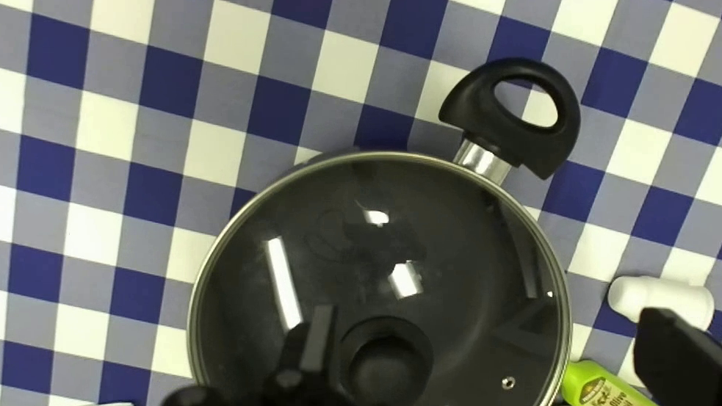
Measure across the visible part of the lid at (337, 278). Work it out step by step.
Physical size ~ 23.3 cm
Opposite edges: (210, 252), (569, 327)
Size in the image = sqrt((569 - 210)**2 + (327 - 252)**2) = 367 px
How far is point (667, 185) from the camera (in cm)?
44.1
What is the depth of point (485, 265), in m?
0.41
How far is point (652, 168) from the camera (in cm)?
43.7
